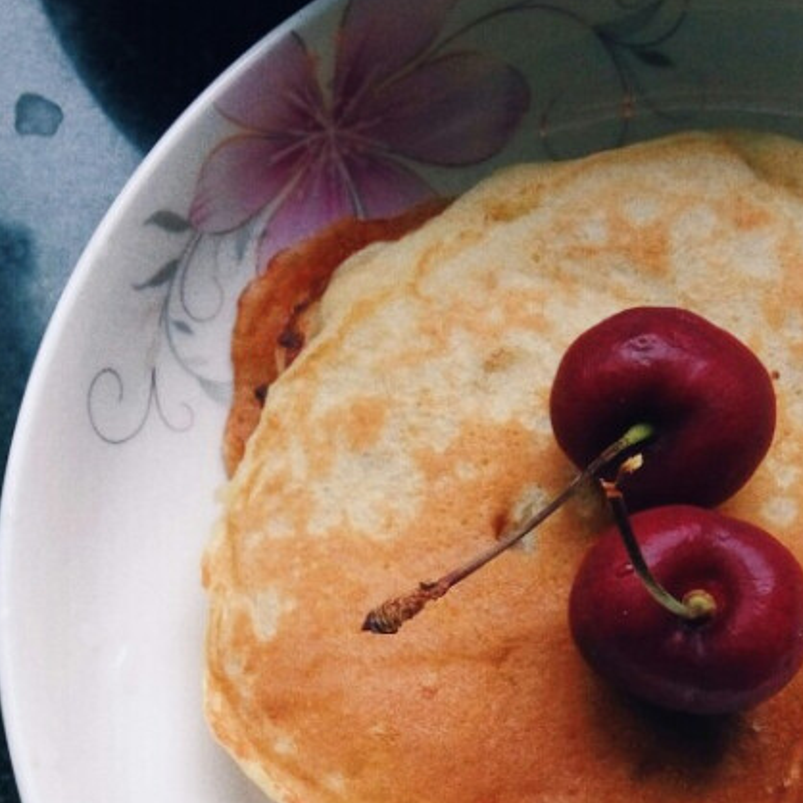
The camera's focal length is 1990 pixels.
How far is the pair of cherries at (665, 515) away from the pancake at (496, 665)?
roughly 27 mm

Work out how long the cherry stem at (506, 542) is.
roughly 36 mm

